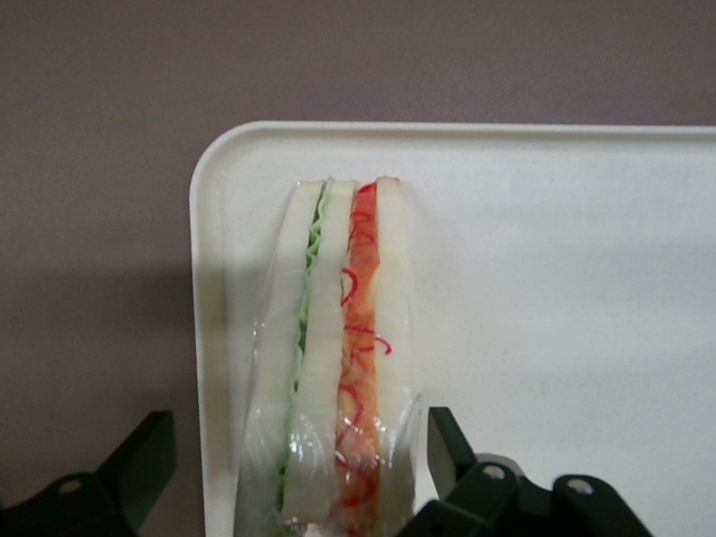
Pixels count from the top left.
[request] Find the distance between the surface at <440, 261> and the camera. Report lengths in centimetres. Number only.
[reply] 20.8
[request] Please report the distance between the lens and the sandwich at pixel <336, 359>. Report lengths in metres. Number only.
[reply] 0.140
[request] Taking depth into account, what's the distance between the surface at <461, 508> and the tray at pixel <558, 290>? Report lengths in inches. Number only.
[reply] 5.8
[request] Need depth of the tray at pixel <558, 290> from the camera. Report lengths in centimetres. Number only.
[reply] 21.1
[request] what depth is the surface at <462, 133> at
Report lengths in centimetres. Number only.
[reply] 20.1
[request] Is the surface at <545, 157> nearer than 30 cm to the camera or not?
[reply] Yes
